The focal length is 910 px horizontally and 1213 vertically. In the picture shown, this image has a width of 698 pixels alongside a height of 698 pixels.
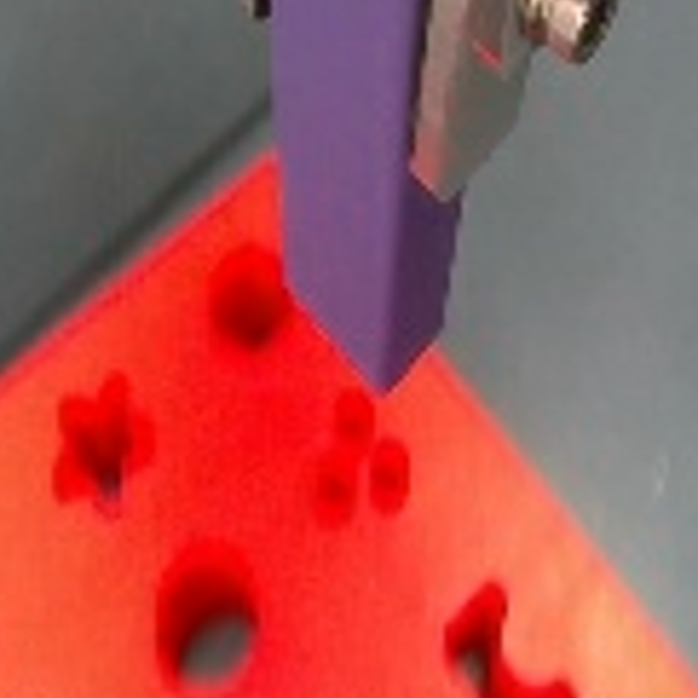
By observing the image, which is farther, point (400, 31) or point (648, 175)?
point (648, 175)

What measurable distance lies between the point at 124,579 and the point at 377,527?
0.295 feet

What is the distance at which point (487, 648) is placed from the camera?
34.2 centimetres

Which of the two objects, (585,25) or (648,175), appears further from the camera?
(648,175)

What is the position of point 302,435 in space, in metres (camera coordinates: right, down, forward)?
(-0.017, 0.023, 0.339)

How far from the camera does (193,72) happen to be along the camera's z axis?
437 mm

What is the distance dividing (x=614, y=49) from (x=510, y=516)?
0.241m

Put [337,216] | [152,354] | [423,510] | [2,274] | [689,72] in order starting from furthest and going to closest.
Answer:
[689,72] > [2,274] > [152,354] > [423,510] > [337,216]

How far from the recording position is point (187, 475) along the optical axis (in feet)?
1.093

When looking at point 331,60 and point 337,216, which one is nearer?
point 331,60

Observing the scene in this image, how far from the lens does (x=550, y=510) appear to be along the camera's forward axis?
1.077ft

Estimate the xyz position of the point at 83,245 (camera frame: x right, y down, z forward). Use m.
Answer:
(-0.125, -0.037, 0.420)

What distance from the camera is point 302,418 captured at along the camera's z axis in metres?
0.342

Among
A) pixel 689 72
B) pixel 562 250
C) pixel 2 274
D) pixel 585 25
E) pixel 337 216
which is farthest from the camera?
pixel 689 72

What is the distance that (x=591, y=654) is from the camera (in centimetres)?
31.0

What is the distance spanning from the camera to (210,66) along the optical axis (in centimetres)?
44.1

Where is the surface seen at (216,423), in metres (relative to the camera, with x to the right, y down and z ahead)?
(-0.050, 0.020, 0.341)

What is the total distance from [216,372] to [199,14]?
0.516ft

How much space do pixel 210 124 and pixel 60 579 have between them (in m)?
0.196

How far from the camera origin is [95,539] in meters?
0.324

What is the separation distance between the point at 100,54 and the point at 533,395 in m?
0.229

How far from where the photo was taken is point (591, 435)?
395mm

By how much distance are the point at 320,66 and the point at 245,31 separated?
307mm
